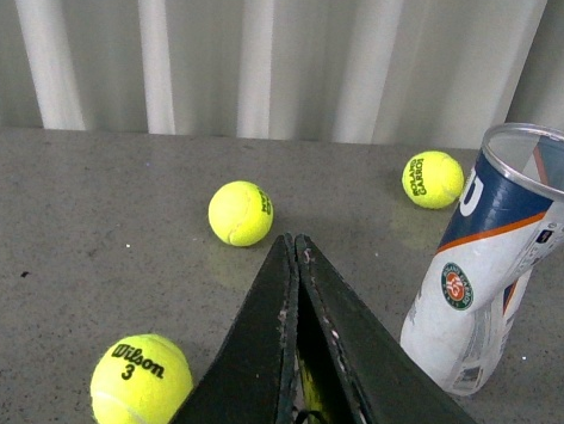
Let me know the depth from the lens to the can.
roughly 31.7 cm
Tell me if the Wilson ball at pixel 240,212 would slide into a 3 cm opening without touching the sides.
no
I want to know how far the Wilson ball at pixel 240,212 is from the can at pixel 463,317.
roughly 22.2 cm
